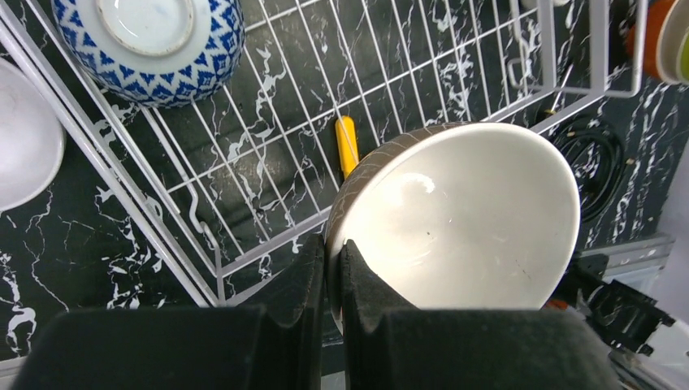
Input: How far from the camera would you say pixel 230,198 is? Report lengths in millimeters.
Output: 345 millimeters
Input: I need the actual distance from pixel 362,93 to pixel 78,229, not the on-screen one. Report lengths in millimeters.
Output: 292 millimeters
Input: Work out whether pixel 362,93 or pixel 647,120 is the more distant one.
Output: Pixel 647,120
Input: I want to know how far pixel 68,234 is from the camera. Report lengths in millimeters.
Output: 303 millimeters
